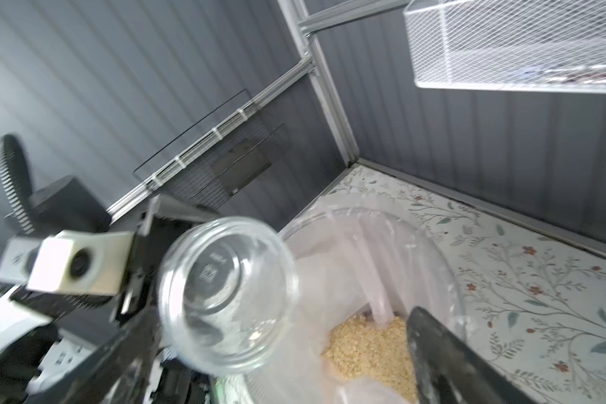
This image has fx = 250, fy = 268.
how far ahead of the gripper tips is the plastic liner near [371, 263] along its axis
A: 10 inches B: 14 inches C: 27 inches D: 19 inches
A: 10 inches
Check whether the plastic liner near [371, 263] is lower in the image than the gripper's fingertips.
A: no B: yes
A: no
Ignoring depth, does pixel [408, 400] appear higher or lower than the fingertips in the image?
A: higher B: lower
B: lower
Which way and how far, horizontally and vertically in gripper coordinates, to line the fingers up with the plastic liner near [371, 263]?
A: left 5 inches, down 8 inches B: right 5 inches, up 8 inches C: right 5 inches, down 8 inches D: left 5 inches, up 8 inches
C: right 5 inches, down 8 inches
